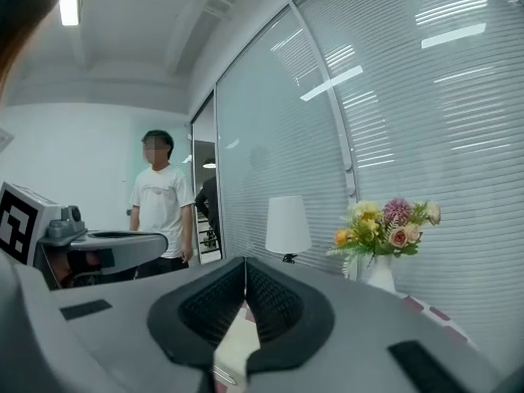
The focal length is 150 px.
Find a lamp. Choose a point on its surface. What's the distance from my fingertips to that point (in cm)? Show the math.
Where the fingertips would meet: at (238, 251), depth ~ 10.7 cm
Lamp: at (286, 232), depth ~ 44.0 cm
Forward = object depth - fingertip depth = 44.0 - 10.7 = 33.3 cm
Right of the fingertips ~ 12.6 cm
Down from the fingertips ~ 10.6 cm
Distance = sqrt(forward**2 + right**2 + down**2) = sqrt(33.3**2 + 12.6**2 + 10.6**2) = 37.1 cm
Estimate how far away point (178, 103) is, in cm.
225.8
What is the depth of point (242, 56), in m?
1.147
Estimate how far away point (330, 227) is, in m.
0.595
